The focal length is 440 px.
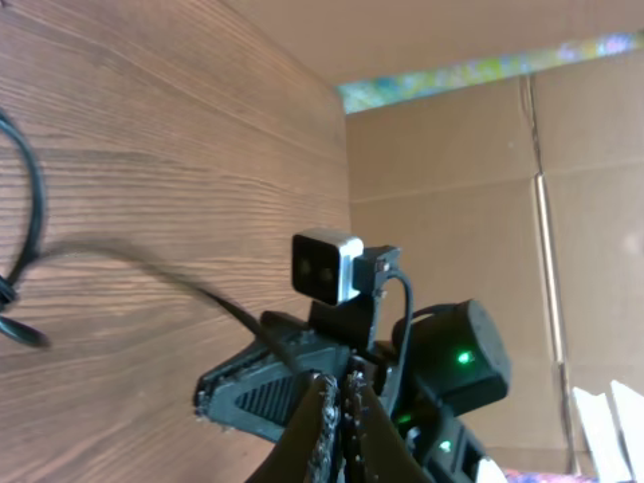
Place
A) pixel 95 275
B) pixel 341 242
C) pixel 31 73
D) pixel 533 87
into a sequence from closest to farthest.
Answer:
pixel 341 242
pixel 31 73
pixel 95 275
pixel 533 87

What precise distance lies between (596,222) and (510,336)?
28.6 cm

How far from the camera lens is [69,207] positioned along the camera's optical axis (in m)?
0.41

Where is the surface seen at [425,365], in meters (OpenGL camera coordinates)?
(0.076, -0.090, -0.311)

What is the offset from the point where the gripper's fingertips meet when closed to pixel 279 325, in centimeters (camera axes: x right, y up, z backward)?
(-3.1, -2.0, -18.6)

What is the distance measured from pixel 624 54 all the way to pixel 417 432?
2.876ft

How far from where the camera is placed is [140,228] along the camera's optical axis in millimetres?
485

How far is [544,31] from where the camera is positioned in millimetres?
767

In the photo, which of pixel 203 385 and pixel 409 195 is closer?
pixel 203 385

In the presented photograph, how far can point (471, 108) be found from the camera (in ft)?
3.04

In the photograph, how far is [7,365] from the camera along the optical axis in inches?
14.15

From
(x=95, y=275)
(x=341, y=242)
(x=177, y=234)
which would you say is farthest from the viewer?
(x=177, y=234)

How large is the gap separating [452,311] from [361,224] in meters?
0.72

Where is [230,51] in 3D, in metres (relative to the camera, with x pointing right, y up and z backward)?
(-0.135, 0.281, -0.652)

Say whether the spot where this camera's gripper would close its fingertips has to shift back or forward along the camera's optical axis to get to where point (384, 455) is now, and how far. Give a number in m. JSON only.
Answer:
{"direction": "back", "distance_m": 0.035}

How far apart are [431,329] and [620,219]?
0.71 metres

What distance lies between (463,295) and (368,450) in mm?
922

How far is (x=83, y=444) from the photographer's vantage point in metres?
0.41

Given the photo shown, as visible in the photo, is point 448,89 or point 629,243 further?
point 448,89

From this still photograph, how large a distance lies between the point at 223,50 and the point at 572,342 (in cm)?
82.8

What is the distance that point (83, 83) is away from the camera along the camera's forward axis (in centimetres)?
43.5

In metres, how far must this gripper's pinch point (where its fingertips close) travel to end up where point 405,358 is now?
0.24

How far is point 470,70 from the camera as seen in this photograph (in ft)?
3.02

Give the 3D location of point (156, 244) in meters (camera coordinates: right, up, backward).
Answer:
(-0.186, -0.004, -0.503)

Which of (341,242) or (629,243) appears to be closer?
(341,242)

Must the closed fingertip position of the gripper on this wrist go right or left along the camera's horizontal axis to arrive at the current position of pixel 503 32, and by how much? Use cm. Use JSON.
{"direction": "right", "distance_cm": 32.6}

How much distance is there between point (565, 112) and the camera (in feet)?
2.79
